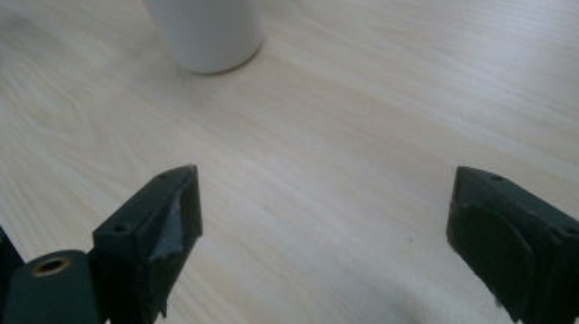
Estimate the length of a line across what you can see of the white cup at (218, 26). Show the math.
Physical size ≈ 6.7 cm
Opposite edges: (156, 26), (259, 26)
Apparent size = 259 - 156 = 103 px
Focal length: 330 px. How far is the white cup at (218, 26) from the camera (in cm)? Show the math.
Distance = focal length * physical size / apparent size = 330 * 6.7 / 103 = 21.5 cm
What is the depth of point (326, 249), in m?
0.15
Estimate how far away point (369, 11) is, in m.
0.26
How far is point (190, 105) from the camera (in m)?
0.22
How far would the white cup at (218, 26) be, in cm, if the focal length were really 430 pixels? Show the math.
Distance = focal length * physical size / apparent size = 430 * 6.7 / 103 = 28.0 cm
